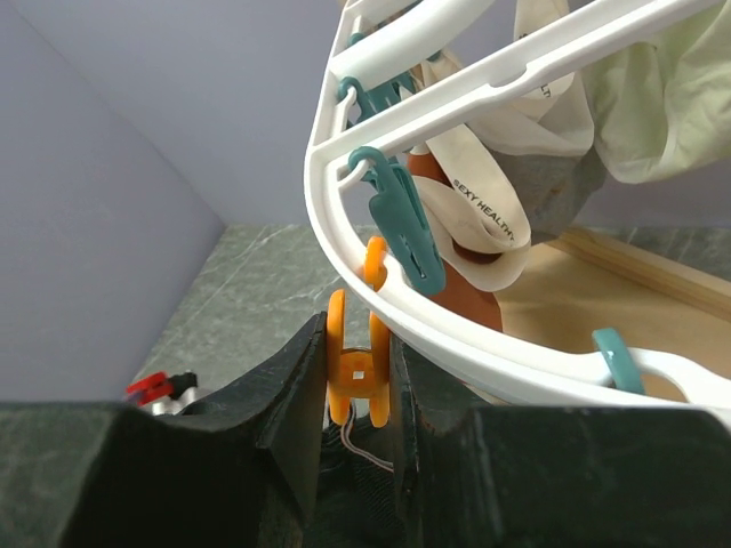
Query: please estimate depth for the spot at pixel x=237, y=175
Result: 0.835 m
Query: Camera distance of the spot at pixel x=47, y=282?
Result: 0.708 m
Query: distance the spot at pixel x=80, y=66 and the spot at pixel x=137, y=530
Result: 0.903 m
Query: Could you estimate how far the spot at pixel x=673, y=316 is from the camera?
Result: 0.500 m
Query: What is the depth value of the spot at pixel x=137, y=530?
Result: 0.040 m
